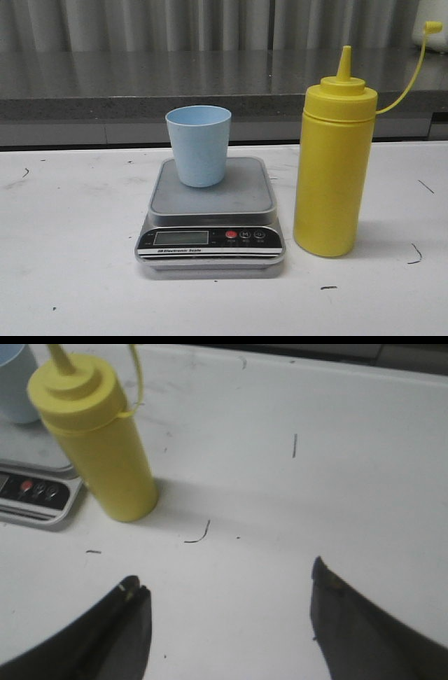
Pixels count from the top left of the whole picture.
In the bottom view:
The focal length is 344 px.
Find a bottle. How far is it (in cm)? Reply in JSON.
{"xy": [101, 442], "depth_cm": 25.7}
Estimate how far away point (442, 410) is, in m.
0.457
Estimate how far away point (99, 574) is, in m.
0.344
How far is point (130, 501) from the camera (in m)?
0.339
